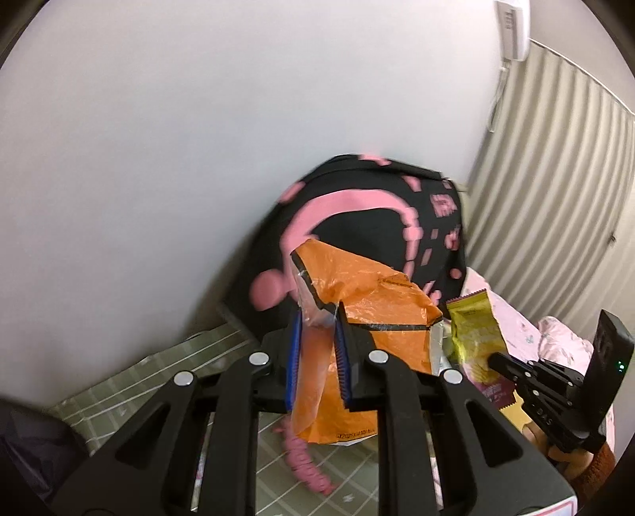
<question>Determine whether the spot at pixel x=517, y=210 or the spot at pixel x=399, y=372 is closer to the camera.</question>
<answer>The spot at pixel x=399, y=372</answer>
<question>what's the real distance the spot at pixel x=374, y=148 to the spot at pixel x=399, y=372
I need it in millimetres. Roughly is fine.</question>
<answer>435 mm</answer>
<question>Need the closer of the spot at pixel x=175, y=257 and the spot at pixel x=198, y=439 to the camera.</question>
<answer>The spot at pixel x=198, y=439</answer>
<question>For my depth test, please say which of the spot at pixel x=374, y=148 and the spot at pixel x=477, y=124 is the farther object.</question>
<answer>The spot at pixel x=477, y=124</answer>
